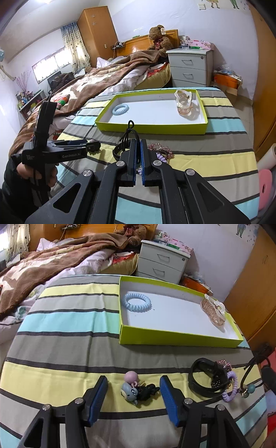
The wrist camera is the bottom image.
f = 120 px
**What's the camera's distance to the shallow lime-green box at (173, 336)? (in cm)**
14.8

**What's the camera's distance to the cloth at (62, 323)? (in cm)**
15.4

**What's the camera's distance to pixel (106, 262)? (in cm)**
63.7

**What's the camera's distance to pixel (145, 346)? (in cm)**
16.1

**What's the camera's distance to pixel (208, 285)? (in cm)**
113.1

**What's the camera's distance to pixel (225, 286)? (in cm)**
102.3

